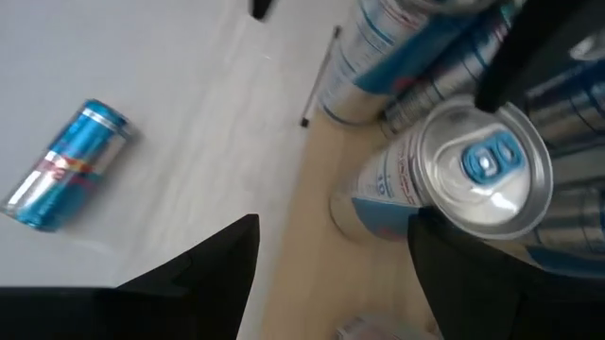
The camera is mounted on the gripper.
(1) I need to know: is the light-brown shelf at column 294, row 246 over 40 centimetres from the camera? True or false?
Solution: false
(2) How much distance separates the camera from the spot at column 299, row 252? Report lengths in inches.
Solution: Close to 8.3 inches.
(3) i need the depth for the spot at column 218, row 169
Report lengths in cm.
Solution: 36.2 centimetres or so.
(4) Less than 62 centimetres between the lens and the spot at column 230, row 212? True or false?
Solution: true
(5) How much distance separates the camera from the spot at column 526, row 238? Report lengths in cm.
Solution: 18.0 centimetres.
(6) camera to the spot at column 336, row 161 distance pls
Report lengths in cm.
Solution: Maybe 23.3 centimetres.
